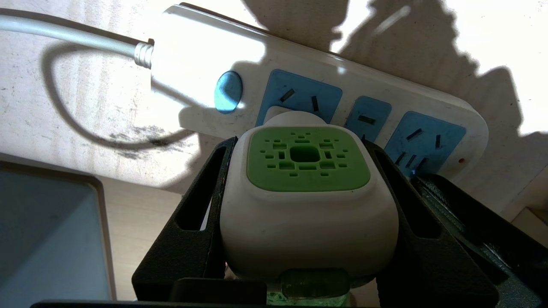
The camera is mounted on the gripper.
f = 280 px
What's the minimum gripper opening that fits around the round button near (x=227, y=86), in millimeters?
Approximately 13 mm.
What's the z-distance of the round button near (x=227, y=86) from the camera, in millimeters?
Approximately 132 mm.
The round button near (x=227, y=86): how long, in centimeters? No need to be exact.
Approximately 2 cm.
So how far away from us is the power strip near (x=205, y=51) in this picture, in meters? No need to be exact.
Approximately 0.13 m.
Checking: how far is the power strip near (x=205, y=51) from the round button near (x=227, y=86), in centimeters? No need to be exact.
Approximately 2 cm.
